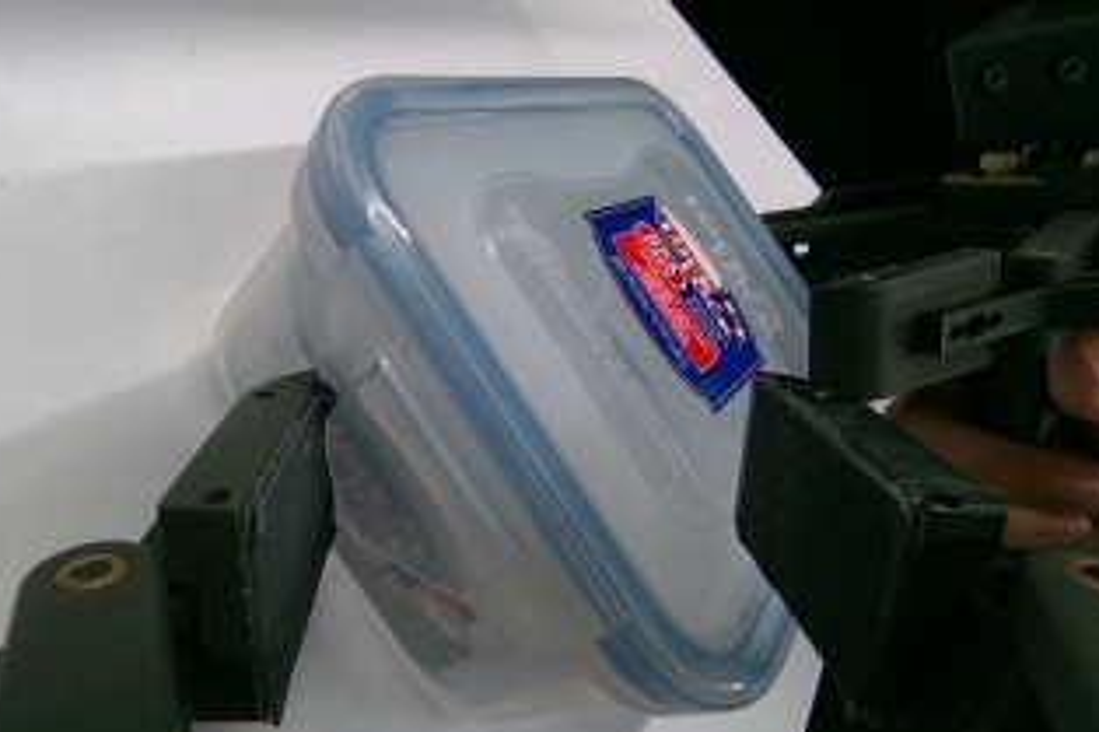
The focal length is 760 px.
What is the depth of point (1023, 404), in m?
0.169
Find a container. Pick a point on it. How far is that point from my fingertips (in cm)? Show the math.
Where the fingertips would meet: at (530, 434), depth ≈ 11.2 cm
Container: at (526, 281), depth ≈ 10.1 cm
Forward = object depth − fingertip depth = 10.1 − 11.2 = -1.1 cm
Right of the fingertips ≈ -0.1 cm
Down from the fingertips ≈ -2.0 cm
Straight-line distance = √(forward² + right² + down²) = √((-1.1)² + (-0.1)² + (-2.0)²) = 2.3 cm
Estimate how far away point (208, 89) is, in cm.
16.0
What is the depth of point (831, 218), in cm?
20.7
